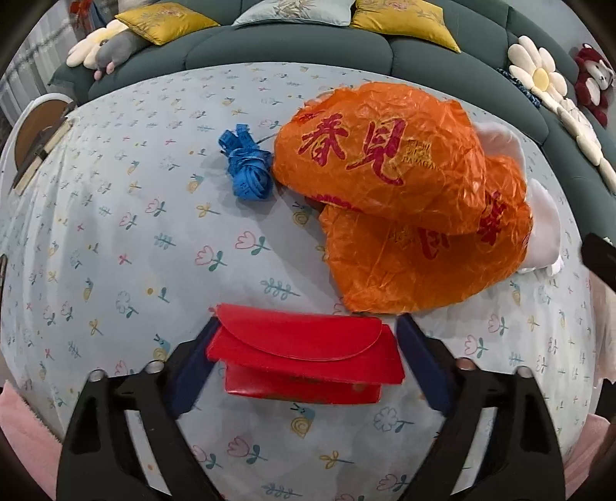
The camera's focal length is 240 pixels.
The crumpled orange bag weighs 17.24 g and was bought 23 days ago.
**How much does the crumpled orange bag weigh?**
17.24 g

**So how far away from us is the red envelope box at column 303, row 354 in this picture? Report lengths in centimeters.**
It's 9.1 cm away.

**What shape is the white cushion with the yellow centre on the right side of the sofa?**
Like a flower

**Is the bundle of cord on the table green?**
No, the bundle of cord is blue.

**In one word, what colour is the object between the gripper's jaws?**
Red

